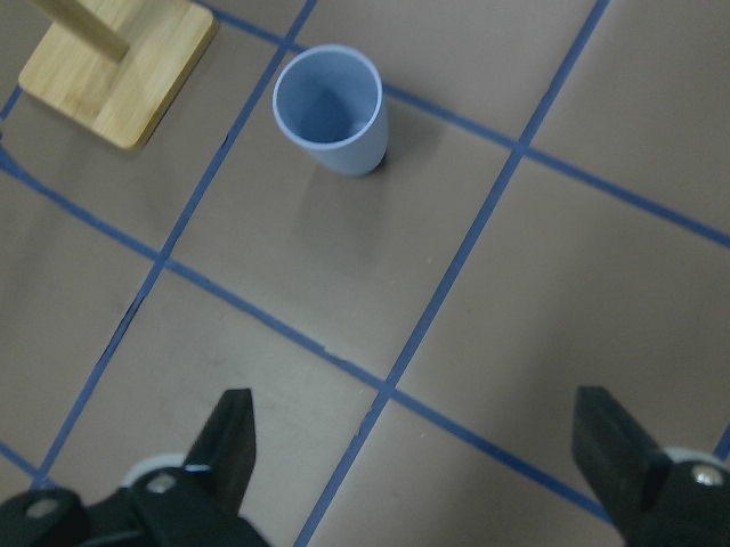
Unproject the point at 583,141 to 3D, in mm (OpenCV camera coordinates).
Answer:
(173, -107, 440)

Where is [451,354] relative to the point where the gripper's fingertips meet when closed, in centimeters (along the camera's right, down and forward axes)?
(5.2, 3.0, 27.9)

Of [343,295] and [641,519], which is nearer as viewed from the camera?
[641,519]

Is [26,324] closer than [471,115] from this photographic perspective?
No

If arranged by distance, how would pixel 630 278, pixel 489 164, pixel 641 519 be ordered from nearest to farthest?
pixel 641 519, pixel 630 278, pixel 489 164

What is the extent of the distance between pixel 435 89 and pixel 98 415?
1.386 ft

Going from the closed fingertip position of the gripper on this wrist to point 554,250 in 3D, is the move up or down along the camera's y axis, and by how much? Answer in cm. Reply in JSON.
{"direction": "up", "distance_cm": 5.6}

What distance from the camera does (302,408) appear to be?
45.4 cm

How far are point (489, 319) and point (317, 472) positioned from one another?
0.629ft

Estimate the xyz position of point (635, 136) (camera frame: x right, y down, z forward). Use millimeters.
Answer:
(213, -111, 433)

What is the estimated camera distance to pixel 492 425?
42.6 centimetres

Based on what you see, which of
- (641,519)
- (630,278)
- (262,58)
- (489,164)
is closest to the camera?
(641,519)

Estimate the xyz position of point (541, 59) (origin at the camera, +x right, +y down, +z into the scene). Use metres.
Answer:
(0.143, -0.181, 0.455)

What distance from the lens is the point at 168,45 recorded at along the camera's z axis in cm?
50.6

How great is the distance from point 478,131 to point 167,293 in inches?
12.34

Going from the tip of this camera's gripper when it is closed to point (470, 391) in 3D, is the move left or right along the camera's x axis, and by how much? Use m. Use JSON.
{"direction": "right", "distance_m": 0.066}

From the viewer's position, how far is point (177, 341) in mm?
481

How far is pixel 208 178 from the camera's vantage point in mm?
495

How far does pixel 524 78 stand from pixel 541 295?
18.7 centimetres

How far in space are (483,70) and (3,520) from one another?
460mm

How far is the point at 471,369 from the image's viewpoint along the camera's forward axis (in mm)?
434

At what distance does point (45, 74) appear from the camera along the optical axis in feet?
1.725

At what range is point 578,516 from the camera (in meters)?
0.407

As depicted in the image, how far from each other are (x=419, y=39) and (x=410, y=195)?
0.143 metres

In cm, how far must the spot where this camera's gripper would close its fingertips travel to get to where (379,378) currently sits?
29.1

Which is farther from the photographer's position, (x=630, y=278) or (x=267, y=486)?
(x=267, y=486)

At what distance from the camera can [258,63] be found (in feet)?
1.645
